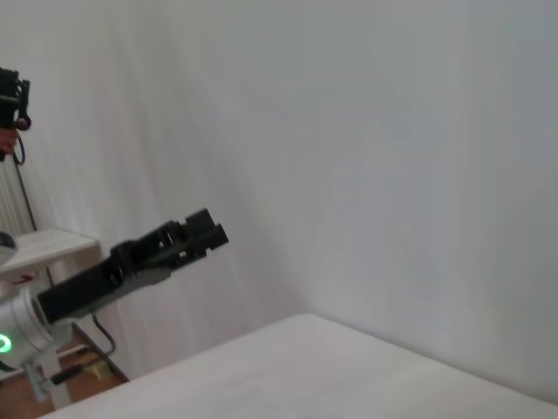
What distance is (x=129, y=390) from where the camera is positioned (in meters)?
0.712

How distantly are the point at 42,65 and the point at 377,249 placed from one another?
4.770 ft

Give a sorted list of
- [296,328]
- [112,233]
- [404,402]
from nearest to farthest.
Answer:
[404,402] < [296,328] < [112,233]

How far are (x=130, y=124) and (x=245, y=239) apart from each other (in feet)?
1.583

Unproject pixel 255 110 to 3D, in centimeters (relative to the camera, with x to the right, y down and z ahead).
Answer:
(-4.5, -15.5, 81.4)

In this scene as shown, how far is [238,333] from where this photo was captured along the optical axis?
1073 mm

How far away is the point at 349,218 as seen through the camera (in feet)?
2.326

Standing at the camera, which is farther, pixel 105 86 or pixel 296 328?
pixel 105 86

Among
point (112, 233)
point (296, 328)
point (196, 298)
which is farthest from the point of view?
point (112, 233)

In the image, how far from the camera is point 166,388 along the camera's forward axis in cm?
69.4

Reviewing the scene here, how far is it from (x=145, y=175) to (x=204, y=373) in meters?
0.652

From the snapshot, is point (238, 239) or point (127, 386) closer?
point (127, 386)

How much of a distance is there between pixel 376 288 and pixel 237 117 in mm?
362

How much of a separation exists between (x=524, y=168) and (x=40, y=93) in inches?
67.90

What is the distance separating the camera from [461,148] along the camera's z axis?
1.777ft

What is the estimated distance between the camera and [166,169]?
3.749 feet

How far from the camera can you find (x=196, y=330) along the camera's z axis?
1.247m

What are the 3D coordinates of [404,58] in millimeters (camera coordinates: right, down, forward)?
(128, -163, 566)

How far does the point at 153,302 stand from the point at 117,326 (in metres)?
0.455

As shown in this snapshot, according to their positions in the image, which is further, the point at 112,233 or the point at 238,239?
the point at 112,233

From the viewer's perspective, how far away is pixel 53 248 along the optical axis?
1808 millimetres

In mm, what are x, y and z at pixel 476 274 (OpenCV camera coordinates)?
(204, 68, 567)

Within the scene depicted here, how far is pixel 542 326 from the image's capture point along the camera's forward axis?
52.0cm
